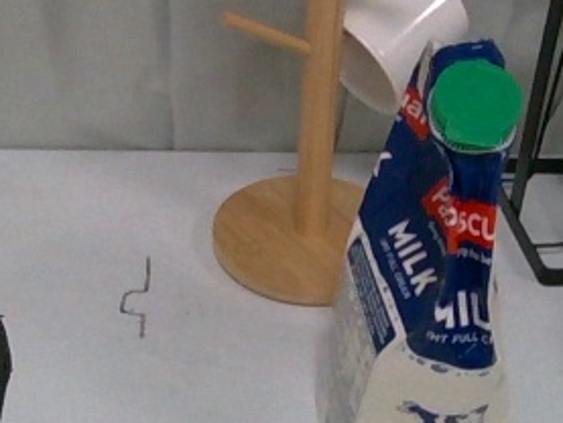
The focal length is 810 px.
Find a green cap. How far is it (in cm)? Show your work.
Pixel: (474, 96)
Edges: (432, 100), (521, 108)
Span in the image = √((521 − 432)² + (108 − 100)²) = 89 px
Physical span ≈ 3.0 cm
Distance from the camera = focal length × physical span / span in the image = 810 × 3.0 / 89 = 27.3 cm
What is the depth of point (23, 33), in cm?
55.4
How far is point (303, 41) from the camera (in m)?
0.449
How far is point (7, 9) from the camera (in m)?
0.541
